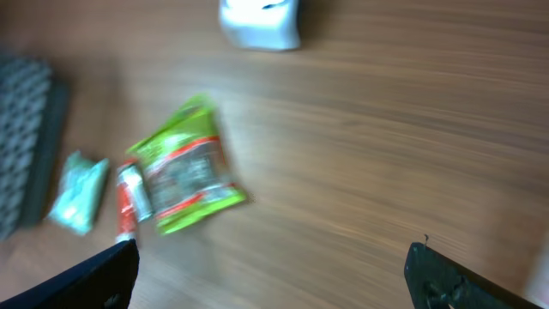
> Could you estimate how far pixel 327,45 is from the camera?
From the viewpoint of this photo, pixel 327,45 is 378 mm away.
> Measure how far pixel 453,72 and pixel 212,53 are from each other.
Pixel 453,72 and pixel 212,53 sit about 338 mm from each other.
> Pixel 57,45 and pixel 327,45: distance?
Measured point to point, pixel 57,45 and pixel 327,45 are 592 mm apart.
